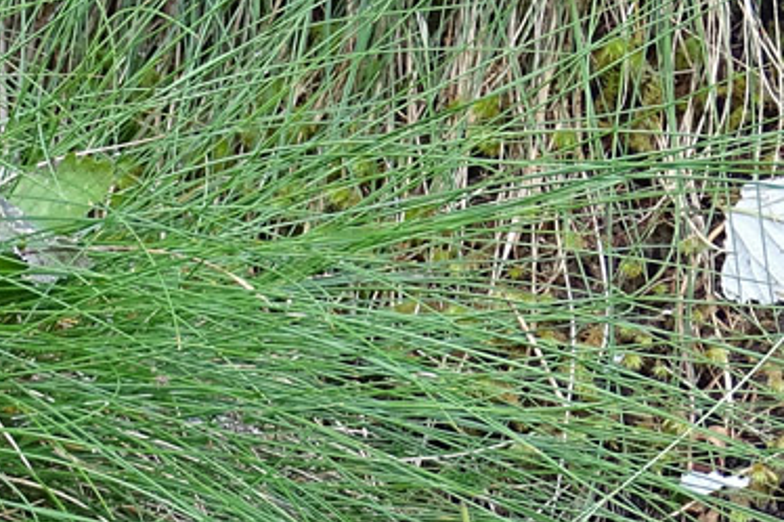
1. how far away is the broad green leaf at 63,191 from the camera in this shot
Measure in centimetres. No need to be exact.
Approx. 102 centimetres.
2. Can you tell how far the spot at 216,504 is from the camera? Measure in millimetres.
Approx. 952 millimetres.
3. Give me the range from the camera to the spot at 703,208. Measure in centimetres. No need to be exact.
Approx. 112 centimetres.
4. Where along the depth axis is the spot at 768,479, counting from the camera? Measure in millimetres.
Approx. 1070 millimetres.
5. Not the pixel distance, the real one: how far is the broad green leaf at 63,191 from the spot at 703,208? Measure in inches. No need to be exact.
Approx. 12 inches.
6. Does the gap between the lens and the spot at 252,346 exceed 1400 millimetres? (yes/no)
No.
